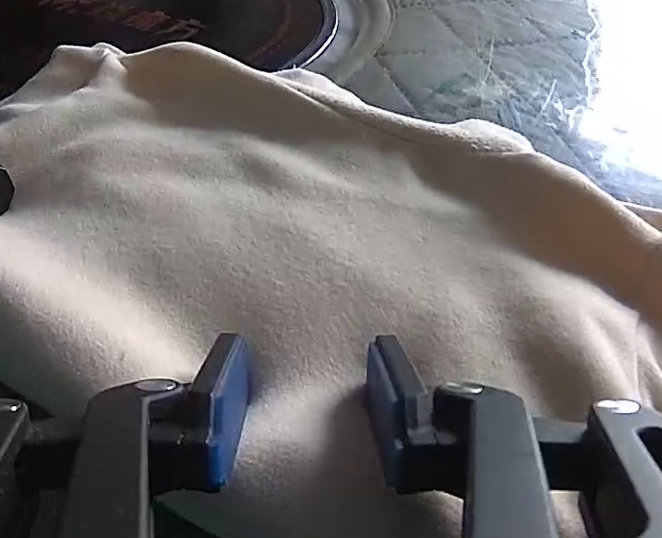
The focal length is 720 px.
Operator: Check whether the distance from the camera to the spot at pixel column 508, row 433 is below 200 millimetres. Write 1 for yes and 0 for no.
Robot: 1
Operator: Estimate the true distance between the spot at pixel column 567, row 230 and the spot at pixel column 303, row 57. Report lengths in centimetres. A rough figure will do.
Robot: Approx. 19 centimetres
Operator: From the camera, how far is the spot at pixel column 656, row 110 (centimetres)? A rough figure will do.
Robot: Approx. 31 centimetres
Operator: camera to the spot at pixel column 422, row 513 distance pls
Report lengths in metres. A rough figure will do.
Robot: Approx. 0.13 metres
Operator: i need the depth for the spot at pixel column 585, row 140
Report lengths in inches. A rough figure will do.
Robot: Approx. 11 inches
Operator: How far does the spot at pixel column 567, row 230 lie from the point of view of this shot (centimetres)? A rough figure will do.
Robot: Approx. 18 centimetres
